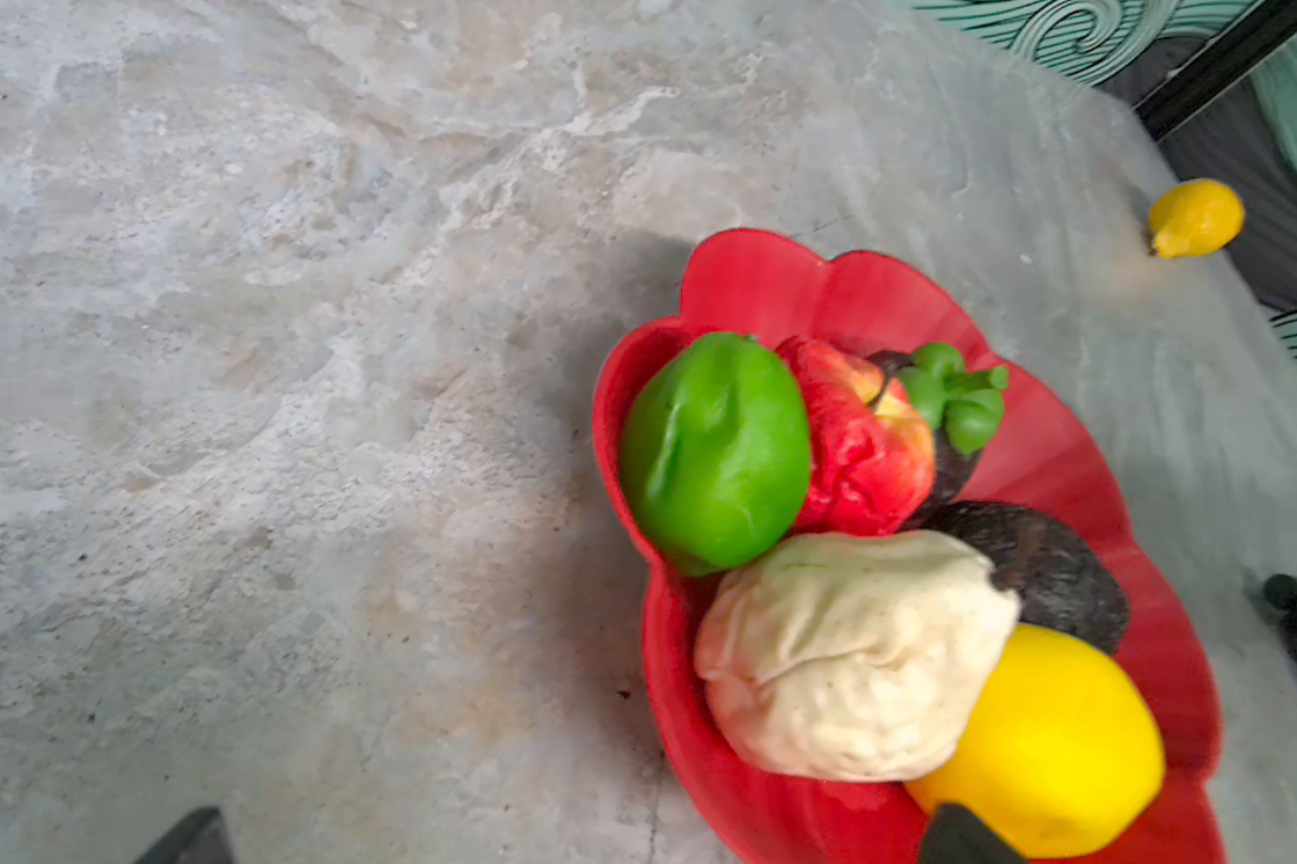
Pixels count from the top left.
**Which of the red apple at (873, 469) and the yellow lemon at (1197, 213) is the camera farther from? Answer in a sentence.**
The farther one is the yellow lemon.

